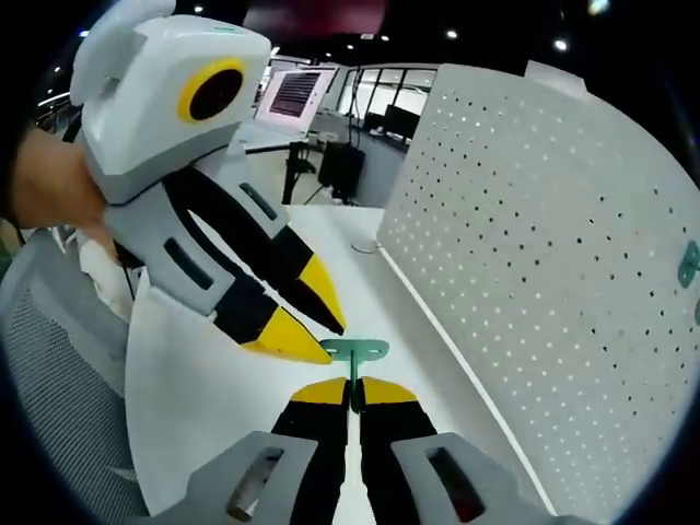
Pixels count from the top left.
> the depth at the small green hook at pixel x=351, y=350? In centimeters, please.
The small green hook at pixel x=351, y=350 sits about 13.5 centimeters away.
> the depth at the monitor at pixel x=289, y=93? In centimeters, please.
The monitor at pixel x=289, y=93 sits about 55.1 centimeters away.
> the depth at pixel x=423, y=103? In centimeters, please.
Pixel x=423, y=103 sits about 340.6 centimeters away.
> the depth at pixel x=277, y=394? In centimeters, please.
Pixel x=277, y=394 sits about 20.2 centimeters away.
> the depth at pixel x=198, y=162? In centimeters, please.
Pixel x=198, y=162 sits about 8.4 centimeters away.
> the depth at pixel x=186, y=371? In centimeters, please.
Pixel x=186, y=371 sits about 18.1 centimeters away.
